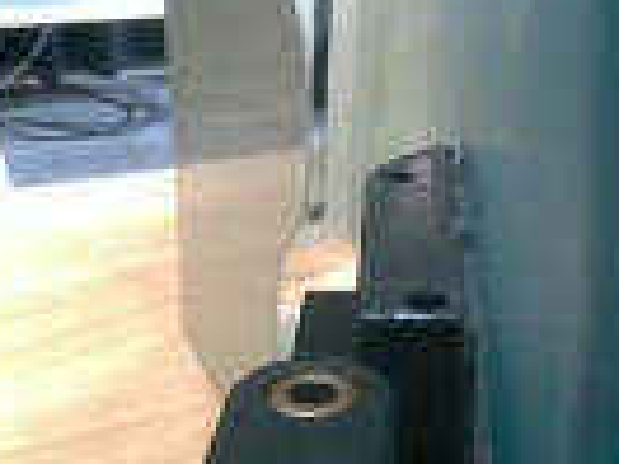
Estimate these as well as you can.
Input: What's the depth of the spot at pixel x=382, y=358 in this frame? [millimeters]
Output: 91 mm
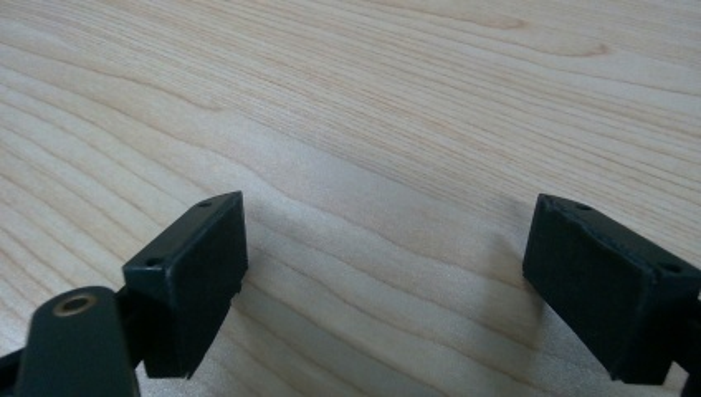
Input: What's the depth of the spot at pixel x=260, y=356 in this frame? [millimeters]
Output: 91 mm
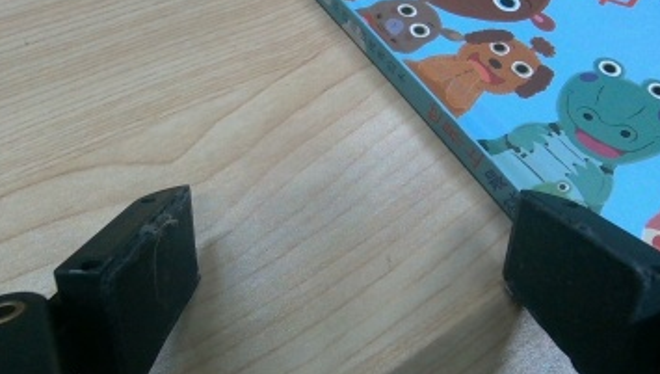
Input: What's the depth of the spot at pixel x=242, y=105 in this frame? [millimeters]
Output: 129 mm
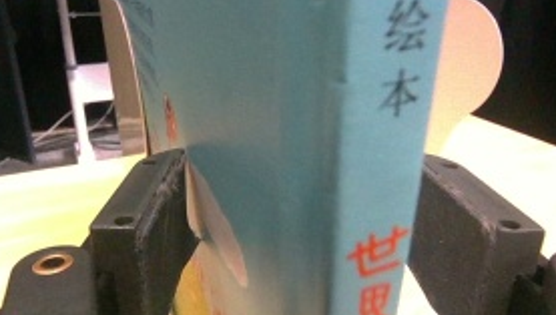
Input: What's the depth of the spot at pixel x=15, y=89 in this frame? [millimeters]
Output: 1388 mm
